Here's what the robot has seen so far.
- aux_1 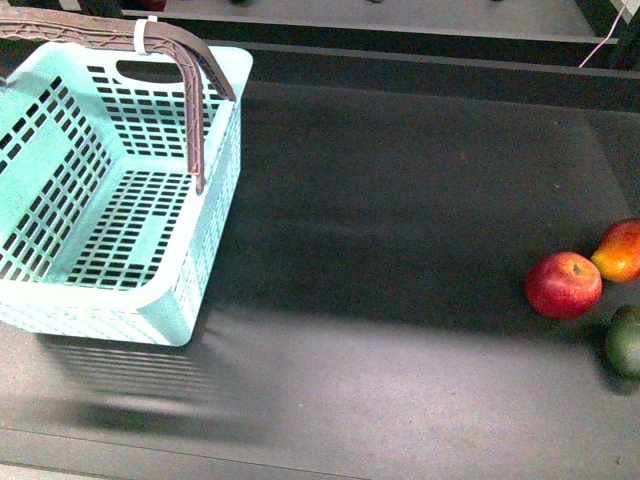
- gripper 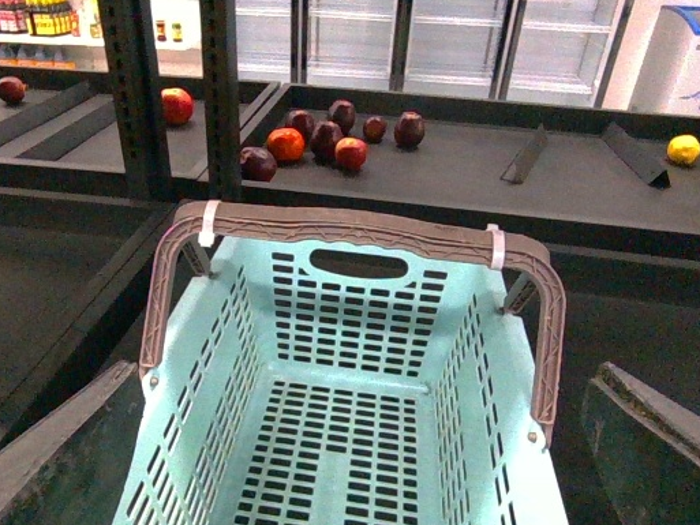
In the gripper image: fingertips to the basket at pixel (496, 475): 128 millimetres to the right / 266 millimetres down / 190 millimetres forward.
